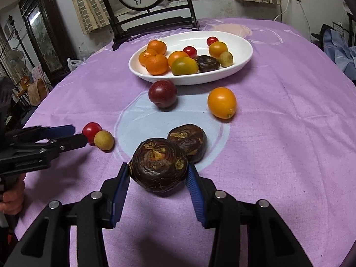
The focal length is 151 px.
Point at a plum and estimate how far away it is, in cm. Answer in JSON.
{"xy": [163, 93], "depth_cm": 19.0}
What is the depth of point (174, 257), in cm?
8.7
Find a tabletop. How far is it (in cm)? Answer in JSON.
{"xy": [283, 139], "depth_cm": 12.0}
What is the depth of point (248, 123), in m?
0.152
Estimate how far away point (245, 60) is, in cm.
18.5
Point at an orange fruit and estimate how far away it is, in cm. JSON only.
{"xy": [222, 103], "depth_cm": 15.4}
